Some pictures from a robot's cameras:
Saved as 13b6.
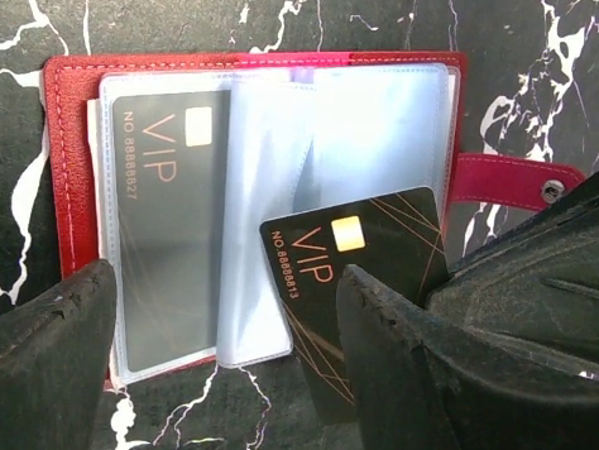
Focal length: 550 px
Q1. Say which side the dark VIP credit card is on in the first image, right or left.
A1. left

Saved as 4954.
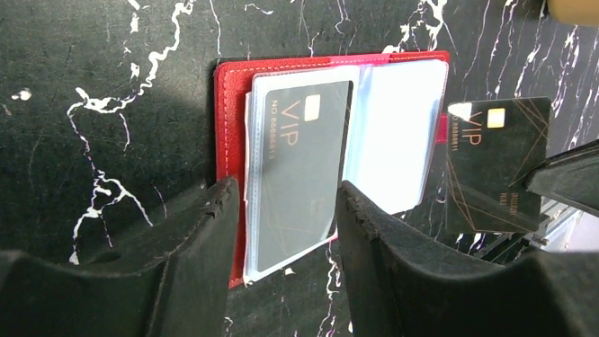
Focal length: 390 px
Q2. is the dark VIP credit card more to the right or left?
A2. right

